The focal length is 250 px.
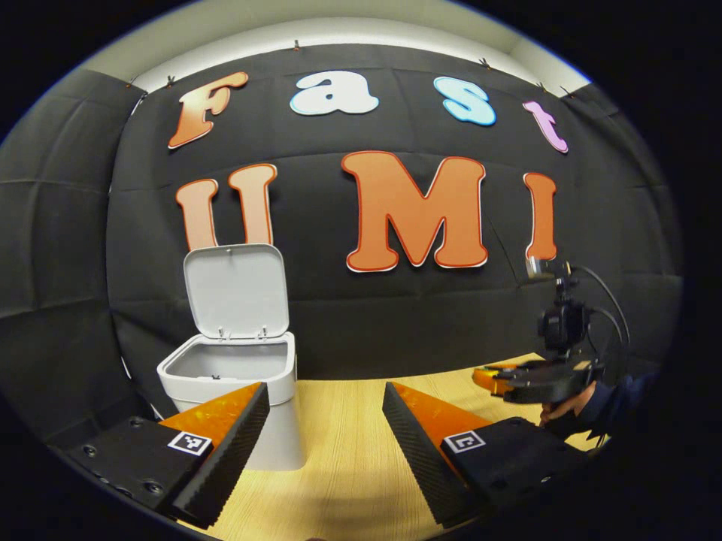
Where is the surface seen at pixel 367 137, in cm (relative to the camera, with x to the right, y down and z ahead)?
(3.3, -42.2, 57.8)

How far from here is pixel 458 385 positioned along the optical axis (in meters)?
0.68

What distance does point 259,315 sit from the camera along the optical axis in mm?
485

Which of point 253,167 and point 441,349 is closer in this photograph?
point 253,167

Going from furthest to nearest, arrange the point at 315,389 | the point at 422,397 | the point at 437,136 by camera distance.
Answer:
1. the point at 315,389
2. the point at 437,136
3. the point at 422,397

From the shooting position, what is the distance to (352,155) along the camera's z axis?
57.4 cm

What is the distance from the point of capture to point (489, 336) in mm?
699

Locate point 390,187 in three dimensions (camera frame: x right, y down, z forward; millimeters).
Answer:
(83, -243, 588)

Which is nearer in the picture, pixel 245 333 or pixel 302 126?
pixel 245 333

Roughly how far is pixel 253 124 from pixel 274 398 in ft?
2.64

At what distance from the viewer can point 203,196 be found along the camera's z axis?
0.58 meters

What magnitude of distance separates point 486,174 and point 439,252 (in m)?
0.30

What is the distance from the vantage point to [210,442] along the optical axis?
5.5 cm

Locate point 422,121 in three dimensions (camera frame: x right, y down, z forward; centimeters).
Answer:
(20.0, -49.0, 56.1)

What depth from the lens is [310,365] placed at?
691 millimetres

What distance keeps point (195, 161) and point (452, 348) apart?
1.08 metres

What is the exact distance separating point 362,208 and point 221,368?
0.59 m

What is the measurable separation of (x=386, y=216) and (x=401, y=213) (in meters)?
0.04

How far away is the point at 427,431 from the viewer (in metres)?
0.08

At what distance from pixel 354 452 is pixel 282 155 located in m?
0.91

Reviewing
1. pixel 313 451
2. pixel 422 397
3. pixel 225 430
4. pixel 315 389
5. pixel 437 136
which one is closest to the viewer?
pixel 225 430

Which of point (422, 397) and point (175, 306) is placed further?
point (175, 306)

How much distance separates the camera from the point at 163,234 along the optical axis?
0.58 m
